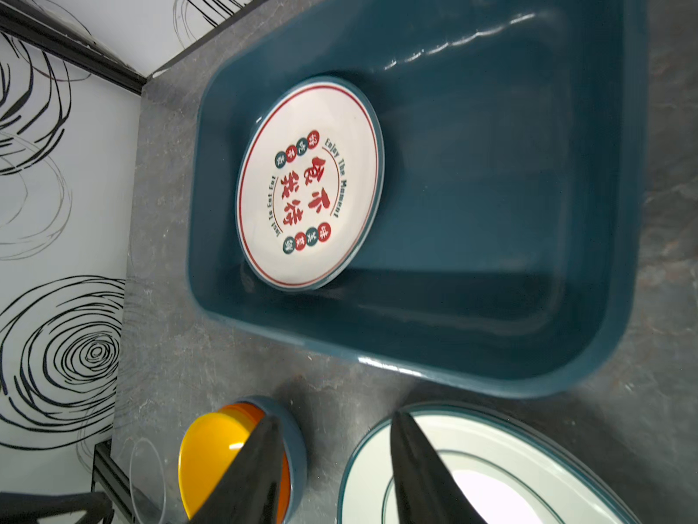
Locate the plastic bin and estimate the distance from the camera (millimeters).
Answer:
(491, 217), 216 millimeters

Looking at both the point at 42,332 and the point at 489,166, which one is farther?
the point at 42,332

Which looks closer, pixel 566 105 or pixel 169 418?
pixel 566 105

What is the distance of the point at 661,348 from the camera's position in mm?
172

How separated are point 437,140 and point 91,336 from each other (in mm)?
741

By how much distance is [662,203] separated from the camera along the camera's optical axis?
174 millimetres

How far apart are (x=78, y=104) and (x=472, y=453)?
0.824m

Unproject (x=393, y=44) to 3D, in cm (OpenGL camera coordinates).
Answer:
(3.7, 17.3, -25.0)

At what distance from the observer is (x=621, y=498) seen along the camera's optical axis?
0.177 meters

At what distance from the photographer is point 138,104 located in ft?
2.085

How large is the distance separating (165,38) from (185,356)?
538 mm

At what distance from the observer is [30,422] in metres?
0.516

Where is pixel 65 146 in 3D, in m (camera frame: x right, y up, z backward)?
(-0.551, 0.211, -0.537)

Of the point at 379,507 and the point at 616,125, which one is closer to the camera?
the point at 616,125

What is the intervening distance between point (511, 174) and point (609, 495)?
0.586ft

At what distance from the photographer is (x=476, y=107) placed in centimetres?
22.7

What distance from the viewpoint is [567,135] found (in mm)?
194

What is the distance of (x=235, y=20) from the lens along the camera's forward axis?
1.457 ft
